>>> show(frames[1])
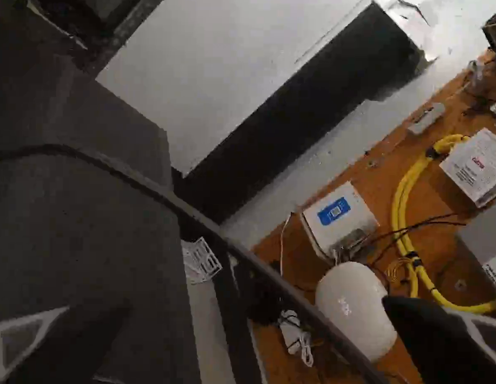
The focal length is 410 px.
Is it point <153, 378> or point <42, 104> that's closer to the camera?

point <153, 378>

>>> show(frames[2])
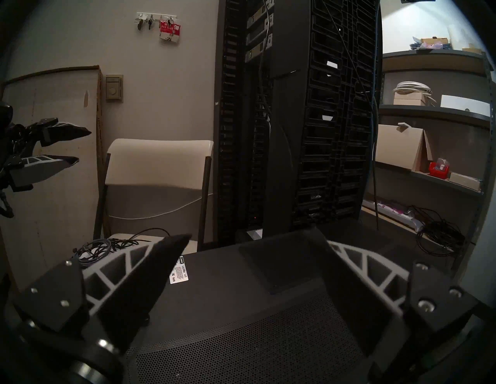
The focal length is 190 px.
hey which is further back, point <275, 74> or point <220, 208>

point <220, 208>

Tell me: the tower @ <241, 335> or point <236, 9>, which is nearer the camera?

the tower @ <241, 335>

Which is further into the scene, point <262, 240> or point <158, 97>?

point <158, 97>

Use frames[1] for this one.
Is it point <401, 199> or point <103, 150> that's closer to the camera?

point <103, 150>

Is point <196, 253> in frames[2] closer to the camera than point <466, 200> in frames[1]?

yes

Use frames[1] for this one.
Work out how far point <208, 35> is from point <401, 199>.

97.4 centimetres

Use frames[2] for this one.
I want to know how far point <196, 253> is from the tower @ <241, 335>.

19.1 centimetres

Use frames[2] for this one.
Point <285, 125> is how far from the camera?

48.1 centimetres

